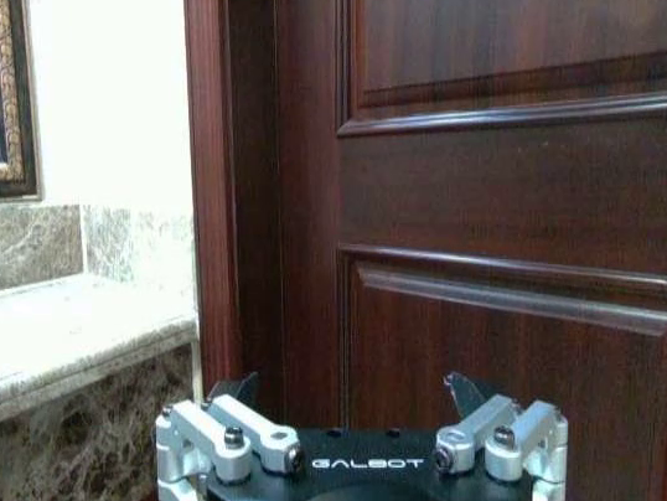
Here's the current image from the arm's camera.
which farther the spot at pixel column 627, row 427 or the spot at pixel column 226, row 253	the spot at pixel column 226, row 253
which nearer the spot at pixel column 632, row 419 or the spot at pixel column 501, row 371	the spot at pixel column 632, row 419
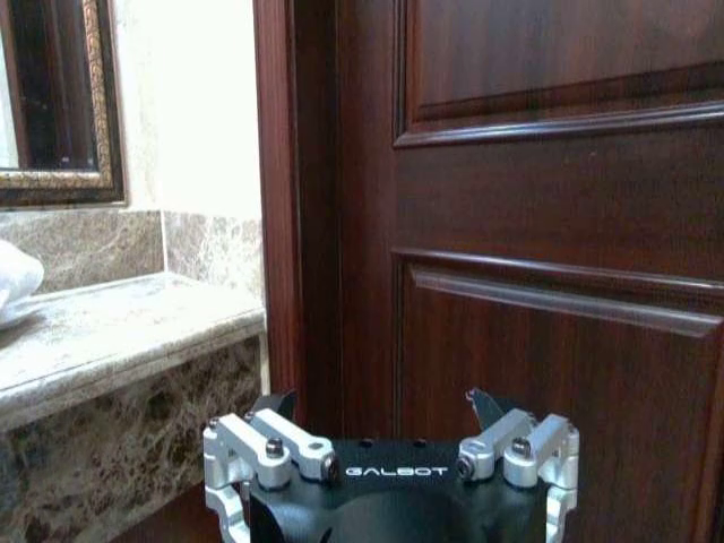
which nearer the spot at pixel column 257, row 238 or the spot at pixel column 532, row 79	the spot at pixel column 532, row 79
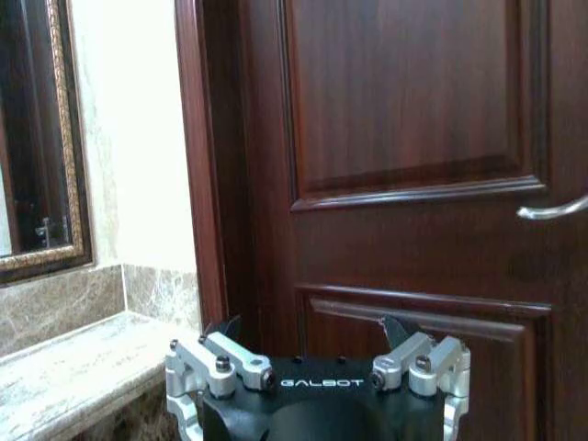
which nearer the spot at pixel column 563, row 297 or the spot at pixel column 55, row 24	the spot at pixel column 563, row 297
